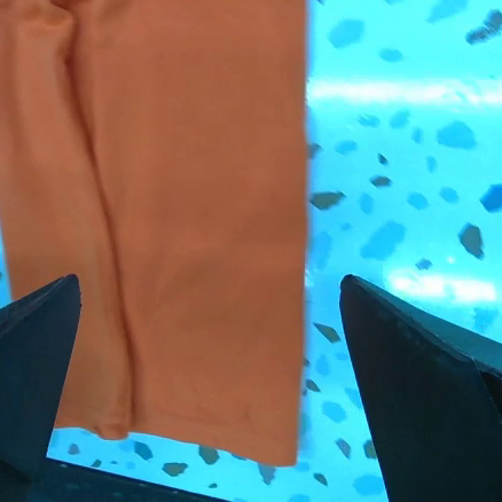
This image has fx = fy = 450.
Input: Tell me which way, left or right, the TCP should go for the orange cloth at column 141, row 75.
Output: left
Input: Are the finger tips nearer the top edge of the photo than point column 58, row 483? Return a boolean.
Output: true
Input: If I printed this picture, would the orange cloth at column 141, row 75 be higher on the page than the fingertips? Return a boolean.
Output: true
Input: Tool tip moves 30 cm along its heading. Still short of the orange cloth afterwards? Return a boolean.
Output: false
